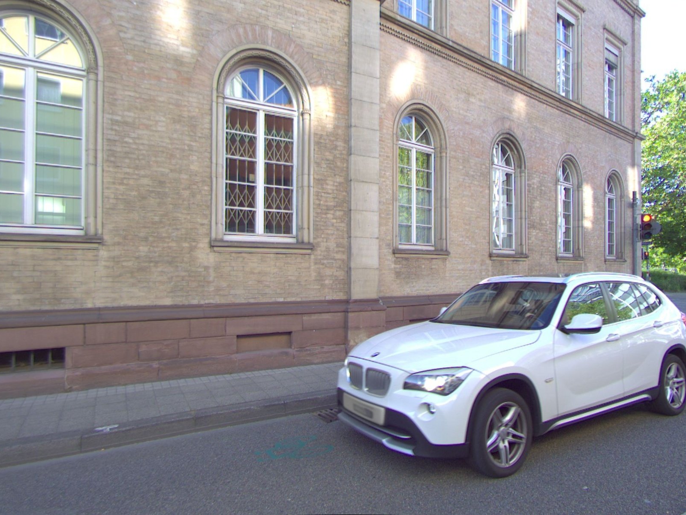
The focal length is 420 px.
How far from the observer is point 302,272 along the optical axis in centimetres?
661

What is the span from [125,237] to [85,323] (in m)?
1.11

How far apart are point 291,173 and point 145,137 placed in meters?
2.13

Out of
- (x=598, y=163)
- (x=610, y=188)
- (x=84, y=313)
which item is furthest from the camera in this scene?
(x=610, y=188)

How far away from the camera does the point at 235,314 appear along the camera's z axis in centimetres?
606

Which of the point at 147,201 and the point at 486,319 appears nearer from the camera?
the point at 486,319

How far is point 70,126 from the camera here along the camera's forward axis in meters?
5.87

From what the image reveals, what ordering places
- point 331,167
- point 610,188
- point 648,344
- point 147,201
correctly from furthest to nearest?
1. point 610,188
2. point 331,167
3. point 147,201
4. point 648,344

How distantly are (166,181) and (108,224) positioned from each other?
2.94 ft

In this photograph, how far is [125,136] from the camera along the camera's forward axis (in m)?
5.49

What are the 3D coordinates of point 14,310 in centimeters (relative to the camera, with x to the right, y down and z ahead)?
(-382, 60, 500)

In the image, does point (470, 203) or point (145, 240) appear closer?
point (145, 240)

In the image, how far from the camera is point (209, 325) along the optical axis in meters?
5.92

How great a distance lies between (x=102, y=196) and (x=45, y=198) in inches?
38.1

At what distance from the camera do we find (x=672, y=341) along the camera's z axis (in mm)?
4587

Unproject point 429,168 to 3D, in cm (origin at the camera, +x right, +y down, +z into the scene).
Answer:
(183, -178, 881)

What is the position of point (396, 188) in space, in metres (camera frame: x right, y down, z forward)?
(1.07, -1.32, 8.44)

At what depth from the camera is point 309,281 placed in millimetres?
6657

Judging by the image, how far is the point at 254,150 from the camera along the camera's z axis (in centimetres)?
659

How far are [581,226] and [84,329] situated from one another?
12572mm

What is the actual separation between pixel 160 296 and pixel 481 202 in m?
6.98

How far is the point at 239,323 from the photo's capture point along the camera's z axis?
240 inches

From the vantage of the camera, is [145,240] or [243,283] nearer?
[145,240]
